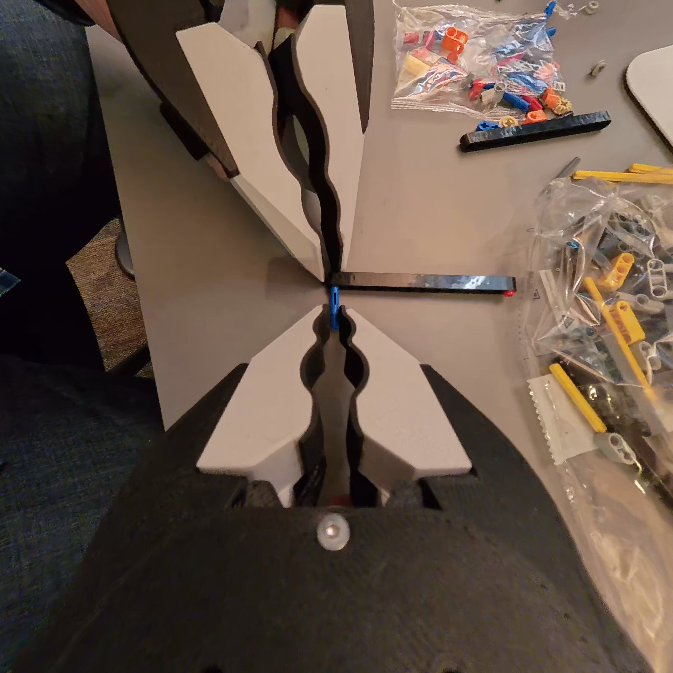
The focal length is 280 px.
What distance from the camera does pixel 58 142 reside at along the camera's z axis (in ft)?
0.874

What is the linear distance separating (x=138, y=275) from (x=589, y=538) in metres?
0.263

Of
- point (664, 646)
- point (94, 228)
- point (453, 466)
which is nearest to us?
point (453, 466)

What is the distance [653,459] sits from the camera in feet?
0.444

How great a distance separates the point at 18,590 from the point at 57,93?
39.2 cm

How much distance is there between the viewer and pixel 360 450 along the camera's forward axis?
0.072 metres

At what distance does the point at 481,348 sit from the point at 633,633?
138mm

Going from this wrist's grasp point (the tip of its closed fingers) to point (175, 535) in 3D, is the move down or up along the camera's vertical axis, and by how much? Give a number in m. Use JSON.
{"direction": "down", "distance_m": 0.049}

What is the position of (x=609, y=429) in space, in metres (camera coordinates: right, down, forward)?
(0.138, 0.047, 0.143)

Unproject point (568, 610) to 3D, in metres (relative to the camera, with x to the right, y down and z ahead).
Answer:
(0.034, 0.040, 0.041)

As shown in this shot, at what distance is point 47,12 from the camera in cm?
25.1

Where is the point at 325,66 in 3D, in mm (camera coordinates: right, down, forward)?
(-4, -105, 110)

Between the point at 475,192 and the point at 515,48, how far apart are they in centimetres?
11.7

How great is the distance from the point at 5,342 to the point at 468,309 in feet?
1.292

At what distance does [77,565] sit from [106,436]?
0.272 feet

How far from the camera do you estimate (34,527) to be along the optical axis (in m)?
0.186

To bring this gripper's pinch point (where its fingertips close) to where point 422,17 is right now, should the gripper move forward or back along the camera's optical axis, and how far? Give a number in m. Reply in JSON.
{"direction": "forward", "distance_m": 0.048}

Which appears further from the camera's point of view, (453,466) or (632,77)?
(632,77)

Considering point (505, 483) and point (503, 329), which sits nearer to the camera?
point (505, 483)

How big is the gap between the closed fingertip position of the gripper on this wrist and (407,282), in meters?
0.042

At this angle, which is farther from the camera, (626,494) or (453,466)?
(626,494)

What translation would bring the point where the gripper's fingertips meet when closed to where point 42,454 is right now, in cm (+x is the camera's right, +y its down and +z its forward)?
(-21.1, 9.9, 5.0)

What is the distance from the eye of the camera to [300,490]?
0.133 metres

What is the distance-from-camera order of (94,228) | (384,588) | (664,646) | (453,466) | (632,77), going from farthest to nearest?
(94,228), (632,77), (664,646), (453,466), (384,588)

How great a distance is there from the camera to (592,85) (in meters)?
0.201

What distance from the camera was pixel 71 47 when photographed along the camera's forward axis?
0.847 feet

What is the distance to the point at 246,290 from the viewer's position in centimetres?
15.7
